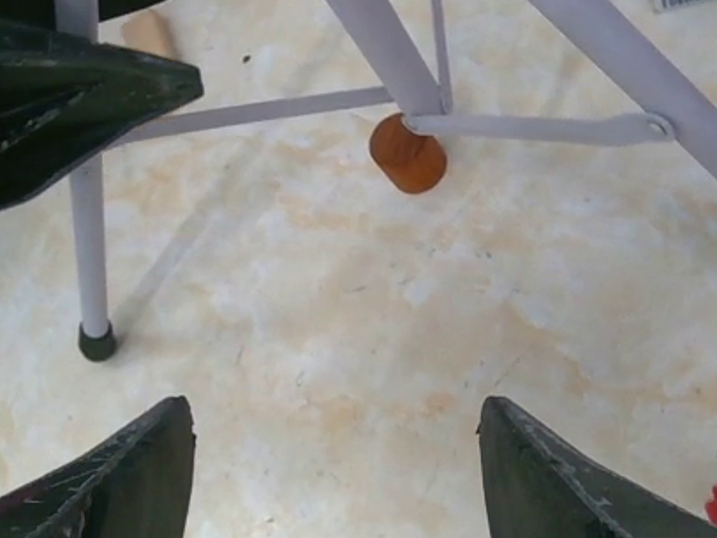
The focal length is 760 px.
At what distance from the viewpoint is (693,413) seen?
0.289 m

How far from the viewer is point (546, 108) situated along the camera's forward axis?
1.197ft

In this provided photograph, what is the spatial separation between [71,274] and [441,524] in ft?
0.909

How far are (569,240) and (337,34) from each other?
0.191 m

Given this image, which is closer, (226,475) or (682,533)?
(682,533)

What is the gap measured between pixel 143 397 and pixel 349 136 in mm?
177

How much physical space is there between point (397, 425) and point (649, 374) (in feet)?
0.356

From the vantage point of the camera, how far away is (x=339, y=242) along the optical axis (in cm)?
38.8

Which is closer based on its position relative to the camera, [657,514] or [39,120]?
[657,514]

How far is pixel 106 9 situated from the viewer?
0.921 feet

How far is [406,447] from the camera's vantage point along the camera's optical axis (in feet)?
1.090

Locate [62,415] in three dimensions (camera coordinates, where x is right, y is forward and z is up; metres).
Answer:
(-0.167, 0.425, -0.083)

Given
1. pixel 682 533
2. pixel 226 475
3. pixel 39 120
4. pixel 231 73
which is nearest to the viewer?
pixel 682 533

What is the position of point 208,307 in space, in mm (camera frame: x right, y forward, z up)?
(-80, 408, -21)

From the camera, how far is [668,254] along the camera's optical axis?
0.315m

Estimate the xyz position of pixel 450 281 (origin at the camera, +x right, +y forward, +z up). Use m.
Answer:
(0.042, 0.353, -0.006)

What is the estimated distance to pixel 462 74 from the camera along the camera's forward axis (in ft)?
1.288

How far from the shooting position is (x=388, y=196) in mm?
385

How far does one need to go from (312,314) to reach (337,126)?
0.351ft

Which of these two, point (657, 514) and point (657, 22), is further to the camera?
point (657, 22)

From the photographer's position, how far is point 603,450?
0.298m

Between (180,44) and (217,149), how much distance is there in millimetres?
94

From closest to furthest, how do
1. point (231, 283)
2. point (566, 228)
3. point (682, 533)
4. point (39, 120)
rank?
point (682, 533)
point (39, 120)
point (566, 228)
point (231, 283)
